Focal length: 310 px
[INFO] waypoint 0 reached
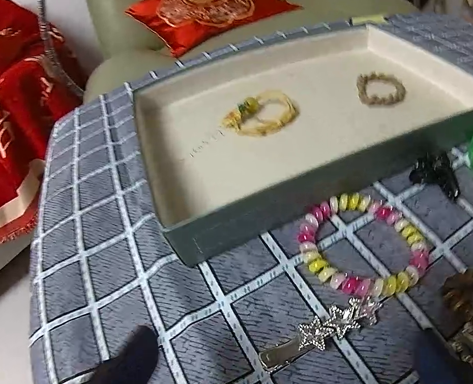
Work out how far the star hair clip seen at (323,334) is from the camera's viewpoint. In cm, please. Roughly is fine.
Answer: 13
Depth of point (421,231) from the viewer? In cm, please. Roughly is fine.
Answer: 16
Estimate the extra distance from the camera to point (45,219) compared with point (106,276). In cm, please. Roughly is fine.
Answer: 5
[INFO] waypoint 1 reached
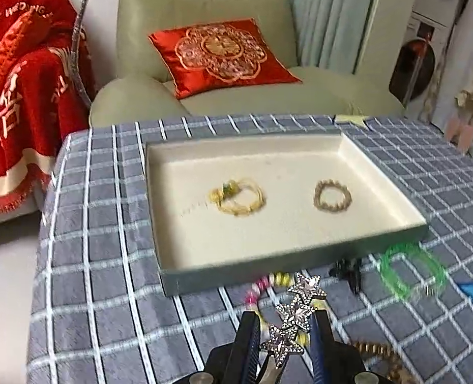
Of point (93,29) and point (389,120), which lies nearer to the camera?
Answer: point (389,120)
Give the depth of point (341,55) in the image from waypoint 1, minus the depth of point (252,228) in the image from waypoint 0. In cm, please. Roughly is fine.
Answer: 108
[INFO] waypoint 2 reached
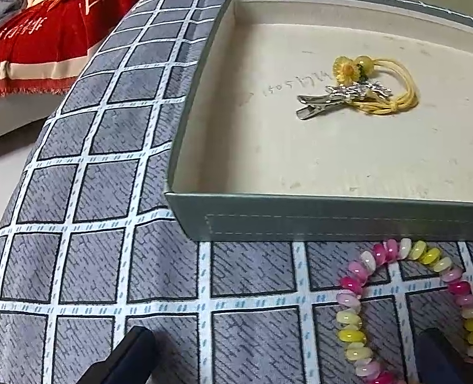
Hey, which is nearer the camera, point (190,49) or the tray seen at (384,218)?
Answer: tray seen at (384,218)
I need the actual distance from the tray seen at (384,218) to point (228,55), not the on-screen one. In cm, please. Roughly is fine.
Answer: 16
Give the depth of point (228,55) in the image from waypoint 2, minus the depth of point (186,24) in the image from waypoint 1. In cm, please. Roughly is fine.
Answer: -90
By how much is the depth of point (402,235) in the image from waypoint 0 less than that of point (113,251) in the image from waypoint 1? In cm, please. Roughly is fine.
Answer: 13
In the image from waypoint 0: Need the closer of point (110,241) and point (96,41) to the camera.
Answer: point (110,241)
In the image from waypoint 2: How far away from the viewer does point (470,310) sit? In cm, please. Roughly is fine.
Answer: 10
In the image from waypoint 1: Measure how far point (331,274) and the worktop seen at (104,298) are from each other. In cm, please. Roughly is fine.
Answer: 21
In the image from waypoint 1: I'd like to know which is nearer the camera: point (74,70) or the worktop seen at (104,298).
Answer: worktop seen at (104,298)
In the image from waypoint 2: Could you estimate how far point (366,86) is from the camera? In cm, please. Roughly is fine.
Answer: 17
